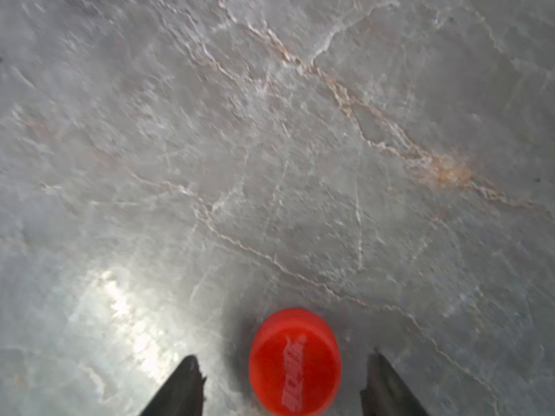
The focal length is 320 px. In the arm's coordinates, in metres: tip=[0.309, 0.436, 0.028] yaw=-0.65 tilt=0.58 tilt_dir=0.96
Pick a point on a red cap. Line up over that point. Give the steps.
Red cap: at (295, 362)
Spot straight below the gripper: (282, 374)
Error right in the picture ≈ 0.004 m
Error up in the picture ≈ 0.003 m
Picture right, in the arm's axes = (cos(yaw), sin(yaw)) = (cos(-0.65), sin(-0.65)) = (0.796, -0.605)
Picture up, in the arm's axes = (-sin(yaw), cos(yaw)) = (0.605, 0.796)
Move = error right × picture right + error up × picture up = 0.004 × (0.796, -0.605) + 0.003 × (0.605, 0.796) = (0.005, 0.000) m
New position = tip + move = (0.309, 0.436) + (0.005, 0.000) = (0.314, 0.436) m
Distance to move = √(0.005² + 0.000²) = 0.005 m
Lined up before the move (within 0.02 m)? 0.005 < 0.02, so yes
